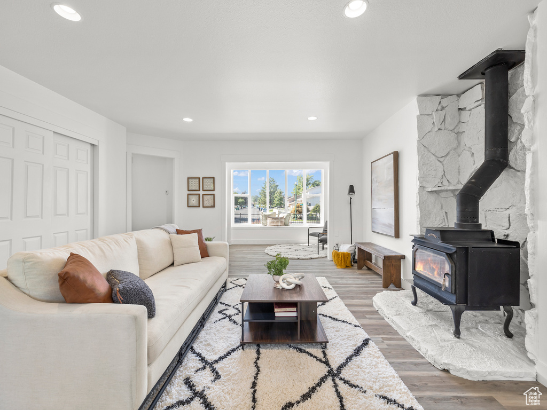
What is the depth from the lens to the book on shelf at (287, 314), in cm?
223.0
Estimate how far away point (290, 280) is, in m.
2.459
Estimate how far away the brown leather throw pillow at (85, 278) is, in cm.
146.6
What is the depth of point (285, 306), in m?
2.252
